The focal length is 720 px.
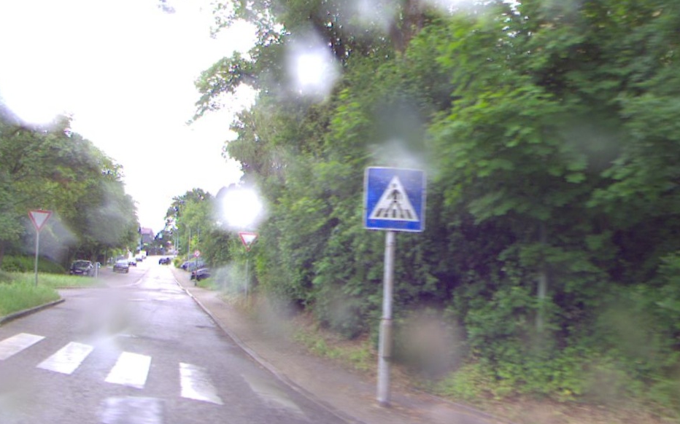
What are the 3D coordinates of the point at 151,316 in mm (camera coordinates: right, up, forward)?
(-6059, -3256, 23048)

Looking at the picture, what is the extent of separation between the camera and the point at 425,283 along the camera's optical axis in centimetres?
1219

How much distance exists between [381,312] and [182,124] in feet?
63.7

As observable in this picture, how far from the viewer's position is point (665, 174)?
25.1ft

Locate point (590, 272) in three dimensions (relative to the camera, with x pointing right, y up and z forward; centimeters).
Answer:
(328, -77, 933)

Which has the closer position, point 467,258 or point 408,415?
point 408,415

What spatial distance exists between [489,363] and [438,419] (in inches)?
56.1

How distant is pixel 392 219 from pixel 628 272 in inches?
136

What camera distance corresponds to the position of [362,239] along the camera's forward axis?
462 inches

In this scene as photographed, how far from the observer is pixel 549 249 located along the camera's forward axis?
9500 millimetres

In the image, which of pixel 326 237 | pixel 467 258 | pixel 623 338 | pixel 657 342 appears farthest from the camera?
pixel 326 237

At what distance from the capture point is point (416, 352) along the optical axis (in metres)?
12.4

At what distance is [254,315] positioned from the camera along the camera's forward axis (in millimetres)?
25026

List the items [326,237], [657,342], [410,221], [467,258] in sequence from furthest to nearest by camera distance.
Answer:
[326,237] > [467,258] > [410,221] > [657,342]

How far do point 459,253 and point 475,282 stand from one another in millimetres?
1337

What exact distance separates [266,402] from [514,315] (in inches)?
145

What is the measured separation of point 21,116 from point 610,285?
1474 centimetres

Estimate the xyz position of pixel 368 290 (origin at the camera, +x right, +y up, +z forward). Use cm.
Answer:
(55, -149, 1402)

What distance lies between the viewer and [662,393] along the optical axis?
810 centimetres

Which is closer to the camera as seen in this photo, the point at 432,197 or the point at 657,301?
the point at 657,301

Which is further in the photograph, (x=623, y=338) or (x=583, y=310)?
(x=583, y=310)

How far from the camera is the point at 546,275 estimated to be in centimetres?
978

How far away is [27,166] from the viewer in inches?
734
